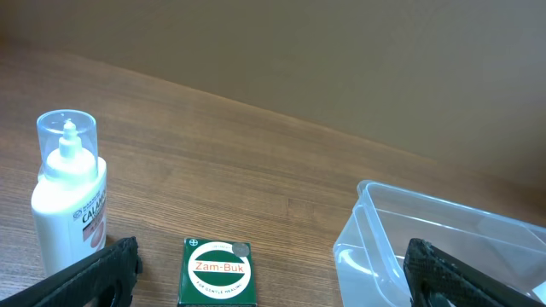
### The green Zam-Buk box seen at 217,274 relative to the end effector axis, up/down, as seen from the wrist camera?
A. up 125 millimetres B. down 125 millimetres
B.

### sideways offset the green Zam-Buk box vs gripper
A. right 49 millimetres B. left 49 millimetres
B.

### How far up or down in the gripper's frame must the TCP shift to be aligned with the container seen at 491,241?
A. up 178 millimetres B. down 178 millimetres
B.

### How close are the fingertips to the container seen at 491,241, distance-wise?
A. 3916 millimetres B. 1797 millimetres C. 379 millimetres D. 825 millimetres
C.

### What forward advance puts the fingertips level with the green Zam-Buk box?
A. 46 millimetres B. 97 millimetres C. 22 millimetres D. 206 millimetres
B.

